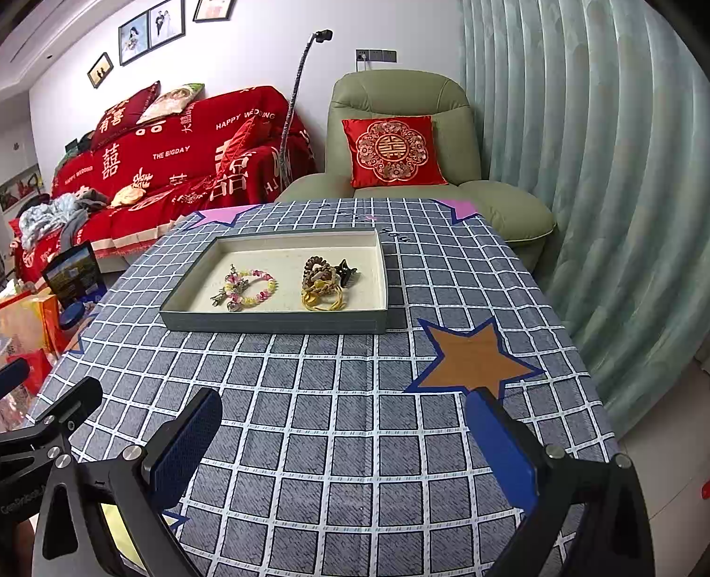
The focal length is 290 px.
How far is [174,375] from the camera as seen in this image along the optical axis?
0.273m

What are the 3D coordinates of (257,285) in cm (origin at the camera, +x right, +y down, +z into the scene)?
(-14.1, -0.6, 40.2)

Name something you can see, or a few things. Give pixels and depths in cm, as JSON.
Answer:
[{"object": "dark clip", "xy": [346, 270], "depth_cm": 39.7}]

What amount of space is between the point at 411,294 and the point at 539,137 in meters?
1.041

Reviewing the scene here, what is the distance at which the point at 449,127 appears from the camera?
121.4cm

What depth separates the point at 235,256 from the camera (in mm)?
479

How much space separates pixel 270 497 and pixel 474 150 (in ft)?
5.076

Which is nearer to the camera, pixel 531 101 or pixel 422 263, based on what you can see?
pixel 422 263

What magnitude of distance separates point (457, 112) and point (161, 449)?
161.7 cm

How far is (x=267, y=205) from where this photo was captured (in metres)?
0.702

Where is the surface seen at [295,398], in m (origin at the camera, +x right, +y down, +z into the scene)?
(-0.057, 0.105, 0.257)

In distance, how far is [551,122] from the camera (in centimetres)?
74.2

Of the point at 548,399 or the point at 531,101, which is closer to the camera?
the point at 548,399

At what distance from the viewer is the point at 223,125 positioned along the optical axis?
1.434 meters

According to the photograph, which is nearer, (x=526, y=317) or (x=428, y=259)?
(x=526, y=317)

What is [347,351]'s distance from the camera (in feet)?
0.998

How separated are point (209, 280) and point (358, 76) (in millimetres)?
1389

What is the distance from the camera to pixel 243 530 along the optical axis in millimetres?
150
